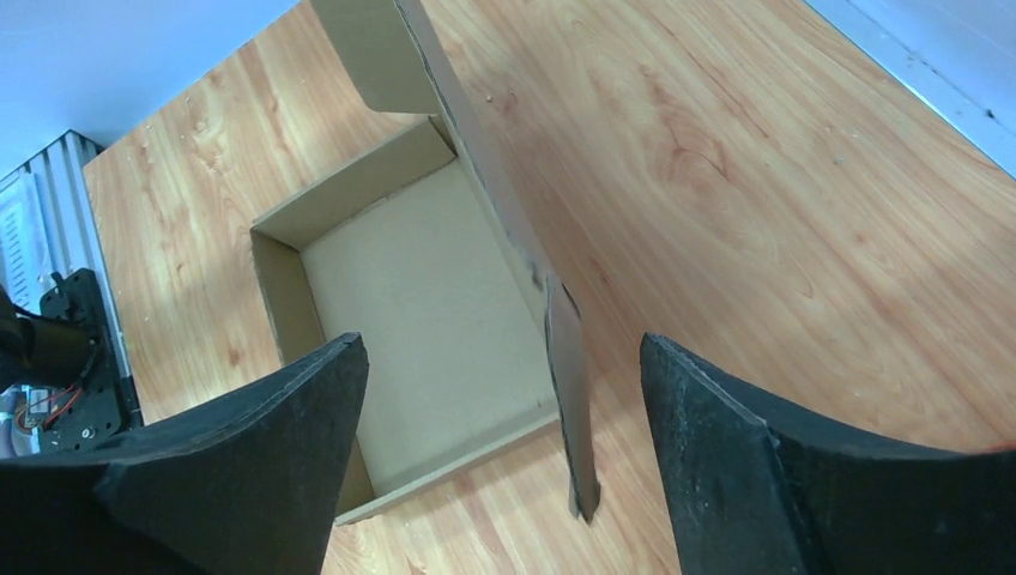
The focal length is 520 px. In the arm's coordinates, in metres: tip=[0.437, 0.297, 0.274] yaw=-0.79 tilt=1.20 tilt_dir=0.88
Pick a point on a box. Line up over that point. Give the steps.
Box: at (400, 258)
Going straight down, the gripper lands at: (580, 409)
Gap right in the picture ~ -0.154 m
Gap up in the picture ~ 0.134 m
Picture right, in the arm's axes = (cos(yaw), sin(yaw)) = (cos(-0.79), sin(-0.79)) = (0.704, -0.710)
Picture up, in the arm's axes = (-sin(yaw), cos(yaw)) = (0.710, 0.704)
Move = gap right * picture right + gap up * picture up = -0.154 * (0.704, -0.710) + 0.134 * (0.710, 0.704) = (-0.013, 0.204) m
Target = tip + move = (0.437, 0.297) + (-0.013, 0.204) = (0.424, 0.501) m
Length of the move = sqrt((-0.013)**2 + 0.204**2) = 0.204 m
Lined up before moving (within 0.02 m)? 0.204 >= 0.02, so no
